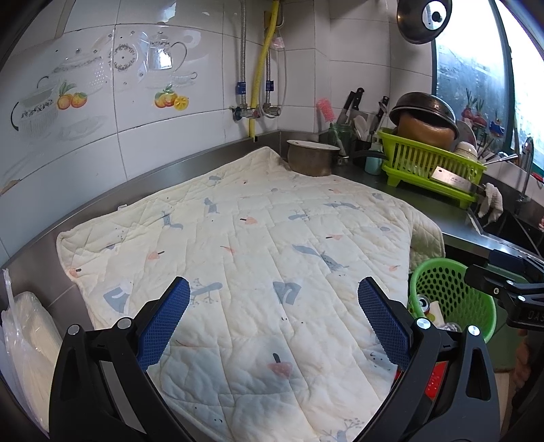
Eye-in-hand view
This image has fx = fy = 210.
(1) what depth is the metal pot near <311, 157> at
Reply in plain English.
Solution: It's roughly 635 millimetres from the lens.
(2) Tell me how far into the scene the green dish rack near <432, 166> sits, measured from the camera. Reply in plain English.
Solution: Approximately 518 millimetres.
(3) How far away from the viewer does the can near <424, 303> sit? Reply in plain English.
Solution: I'd say 374 millimetres.
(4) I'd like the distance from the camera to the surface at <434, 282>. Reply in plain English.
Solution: Approximately 425 millimetres.
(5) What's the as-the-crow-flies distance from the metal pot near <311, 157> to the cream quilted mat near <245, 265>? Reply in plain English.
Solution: They're about 443 millimetres apart.
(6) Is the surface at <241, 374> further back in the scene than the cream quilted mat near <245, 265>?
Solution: nope
